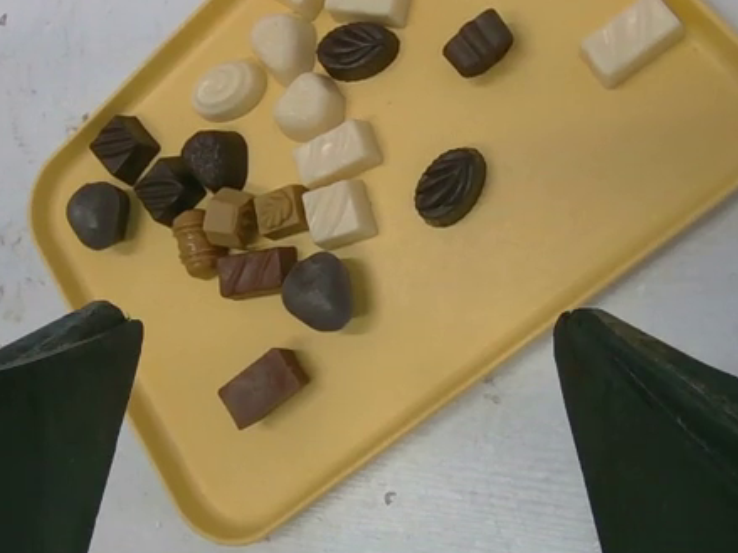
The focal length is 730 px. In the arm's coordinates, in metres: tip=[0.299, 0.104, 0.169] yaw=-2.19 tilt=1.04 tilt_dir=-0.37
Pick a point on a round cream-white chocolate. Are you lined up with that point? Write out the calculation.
Round cream-white chocolate: at (227, 98)
Going straight down, the gripper lands at: (502, 315)
Gap right in the picture ≈ -0.124 m
Gap up in the picture ≈ 0.100 m
Picture right, in the arm's axes = (cos(yaw), sin(yaw)) = (cos(-2.19), sin(-2.19)) = (-0.580, -0.814)
Picture up, in the arm's axes = (-sin(yaw), cos(yaw)) = (0.814, -0.580)
Move = gap right · picture right + gap up · picture up = -0.124 · (-0.580, -0.814) + 0.100 · (0.814, -0.580) = (0.153, 0.043) m
Target = tip + move = (0.299, 0.104) + (0.153, 0.043) = (0.452, 0.147) m
Length of the move = √(0.153² + 0.043²) = 0.159 m
Lined up (within 0.02 m)? 0.159 ≥ 0.02, so no
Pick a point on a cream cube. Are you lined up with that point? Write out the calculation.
Cream cube: at (643, 31)
Going straight down, the gripper lands at: (502, 315)
Gap right in the picture ≈ 0.058 m
Gap up in the picture ≈ 0.106 m
Picture right, in the arm's axes = (cos(yaw), sin(yaw)) = (cos(-2.19), sin(-2.19)) = (-0.580, -0.814)
Picture up, in the arm's axes = (-sin(yaw), cos(yaw)) = (0.814, -0.580)
Move = gap right · picture right + gap up · picture up = 0.058 · (-0.580, -0.814) + 0.106 · (0.814, -0.580) = (0.053, -0.109) m
Target = tip + move = (0.299, 0.104) + (0.053, -0.109) = (0.352, -0.005) m
Length of the move = √(0.053² + (-0.109)²) = 0.121 m
Lined up (within 0.02 m)? 0.121 ≥ 0.02, so no
